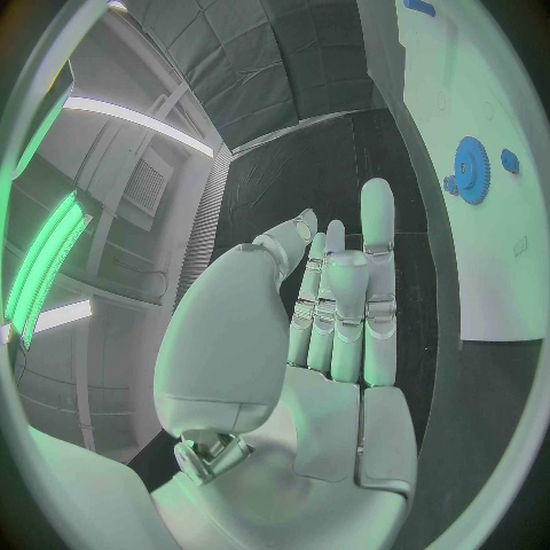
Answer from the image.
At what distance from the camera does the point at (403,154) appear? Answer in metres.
The point at (403,154) sits about 0.605 m away.
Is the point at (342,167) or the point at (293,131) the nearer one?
The point at (342,167) is the nearer one.
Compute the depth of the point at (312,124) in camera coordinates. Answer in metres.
Roughly 0.945 m from the viewpoint.
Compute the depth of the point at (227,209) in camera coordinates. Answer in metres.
The camera is 1.123 m from the point at (227,209).
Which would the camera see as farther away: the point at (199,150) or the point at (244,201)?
It would be the point at (199,150).
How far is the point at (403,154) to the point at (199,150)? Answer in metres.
That's roughly 1.871 m.
